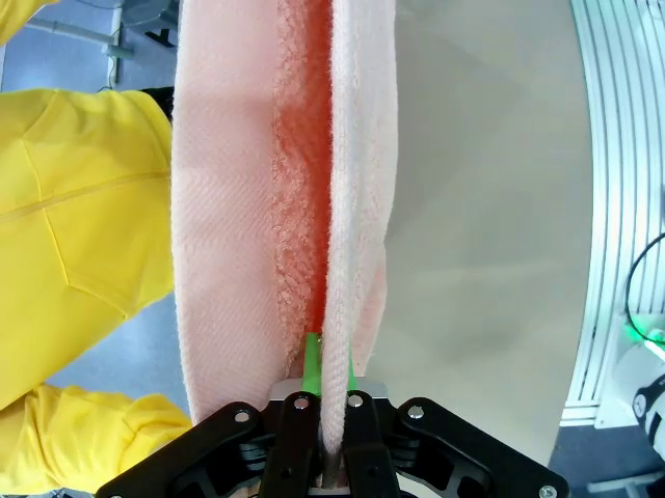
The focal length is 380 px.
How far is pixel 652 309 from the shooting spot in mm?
506

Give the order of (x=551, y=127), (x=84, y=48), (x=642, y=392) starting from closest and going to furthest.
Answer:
1. (x=551, y=127)
2. (x=642, y=392)
3. (x=84, y=48)

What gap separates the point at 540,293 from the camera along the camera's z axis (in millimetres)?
441

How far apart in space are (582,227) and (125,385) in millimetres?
2408

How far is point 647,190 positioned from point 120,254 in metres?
0.845

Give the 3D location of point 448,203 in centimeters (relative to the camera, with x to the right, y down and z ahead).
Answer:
(14.6, -6.5, 45.6)

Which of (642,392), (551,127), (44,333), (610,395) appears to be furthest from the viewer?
(610,395)

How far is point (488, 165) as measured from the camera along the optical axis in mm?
432

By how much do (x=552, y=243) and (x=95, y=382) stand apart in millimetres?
2673

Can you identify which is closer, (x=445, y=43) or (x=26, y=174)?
(x=26, y=174)

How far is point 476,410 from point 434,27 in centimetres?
53.5

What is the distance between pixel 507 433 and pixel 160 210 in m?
0.635

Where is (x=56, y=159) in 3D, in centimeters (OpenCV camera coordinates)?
(-33.4, -11.6, 36.1)

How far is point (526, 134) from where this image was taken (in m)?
0.409

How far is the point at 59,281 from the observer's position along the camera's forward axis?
37.5cm

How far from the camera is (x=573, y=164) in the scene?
1.305 feet

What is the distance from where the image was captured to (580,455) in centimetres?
128.9

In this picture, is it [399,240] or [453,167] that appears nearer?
[453,167]

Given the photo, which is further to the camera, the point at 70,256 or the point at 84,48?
the point at 84,48

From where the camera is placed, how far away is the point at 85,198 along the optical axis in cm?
40.6

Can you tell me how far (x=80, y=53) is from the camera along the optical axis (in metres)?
1.671

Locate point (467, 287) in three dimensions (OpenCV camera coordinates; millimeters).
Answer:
(176, 43, 470)

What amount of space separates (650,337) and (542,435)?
11.08 inches
